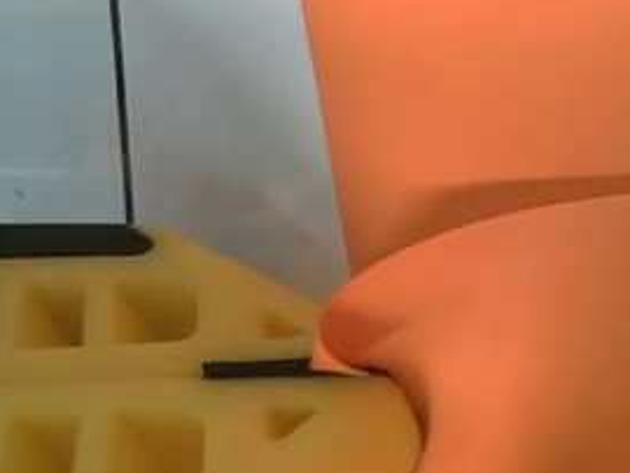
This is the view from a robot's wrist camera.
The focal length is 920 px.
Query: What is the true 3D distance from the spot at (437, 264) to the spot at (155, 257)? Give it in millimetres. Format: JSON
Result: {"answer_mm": 41}
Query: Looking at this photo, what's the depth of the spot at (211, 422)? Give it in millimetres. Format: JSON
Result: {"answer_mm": 101}
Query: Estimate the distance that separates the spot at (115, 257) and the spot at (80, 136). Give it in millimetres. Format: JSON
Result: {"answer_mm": 80}
